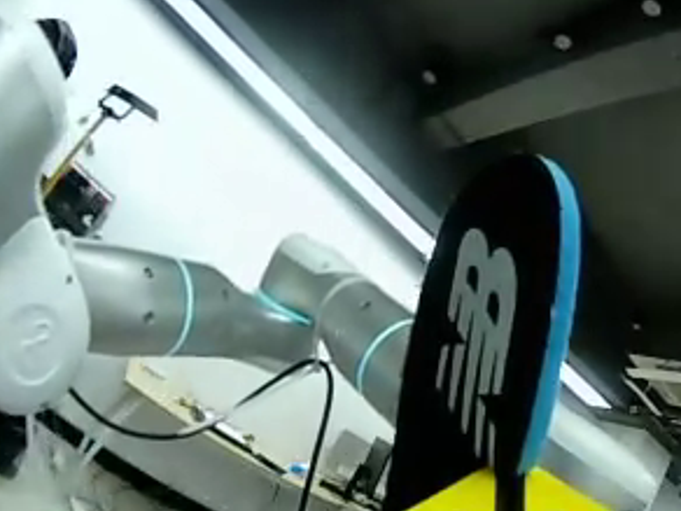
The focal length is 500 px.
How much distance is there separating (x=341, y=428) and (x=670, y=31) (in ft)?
10.329

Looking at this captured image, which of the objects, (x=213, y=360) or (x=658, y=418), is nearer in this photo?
(x=213, y=360)

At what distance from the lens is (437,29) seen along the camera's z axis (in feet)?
9.051

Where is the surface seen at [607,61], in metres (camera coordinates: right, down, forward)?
(1.114, -0.899, 1.832)

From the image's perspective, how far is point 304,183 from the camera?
3.312m

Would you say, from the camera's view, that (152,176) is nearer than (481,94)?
No

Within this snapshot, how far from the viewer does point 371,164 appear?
3058 millimetres

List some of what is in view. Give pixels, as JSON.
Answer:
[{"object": "insole", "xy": [490, 330]}]

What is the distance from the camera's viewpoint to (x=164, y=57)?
2.984 metres

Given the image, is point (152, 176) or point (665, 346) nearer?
point (152, 176)

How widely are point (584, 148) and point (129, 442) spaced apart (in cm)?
348.4

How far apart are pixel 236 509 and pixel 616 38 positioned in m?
3.629

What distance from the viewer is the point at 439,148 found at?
125.76 inches

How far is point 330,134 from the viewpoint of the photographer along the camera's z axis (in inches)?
117.13

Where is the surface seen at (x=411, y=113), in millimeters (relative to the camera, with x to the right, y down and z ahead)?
(441, -960, 3216)

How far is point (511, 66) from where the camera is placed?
2.472 metres

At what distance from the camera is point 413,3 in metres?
2.703

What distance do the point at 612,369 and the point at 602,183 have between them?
179.4 cm
